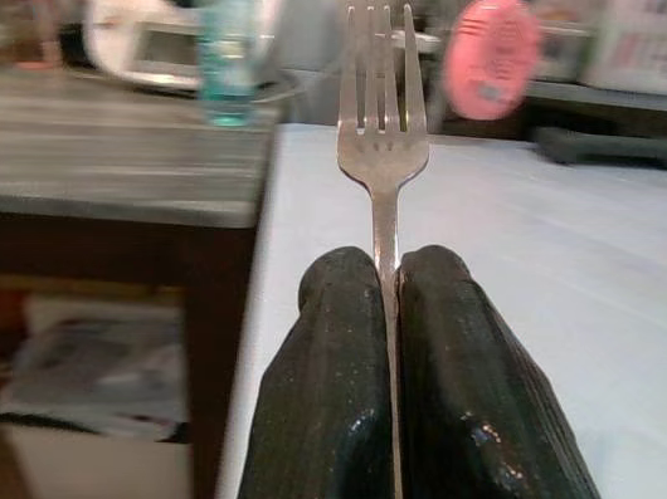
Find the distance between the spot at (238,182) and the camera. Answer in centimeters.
Close to 46.2 cm.
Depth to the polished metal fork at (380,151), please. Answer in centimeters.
12.9 cm.
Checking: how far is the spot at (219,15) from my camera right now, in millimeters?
Maybe 572 mm.
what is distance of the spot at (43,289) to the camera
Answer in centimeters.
Roughly 97.1 cm from the viewpoint.
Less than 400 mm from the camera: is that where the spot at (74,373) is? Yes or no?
No.
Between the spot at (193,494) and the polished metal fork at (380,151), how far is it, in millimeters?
My estimate is 618 mm.
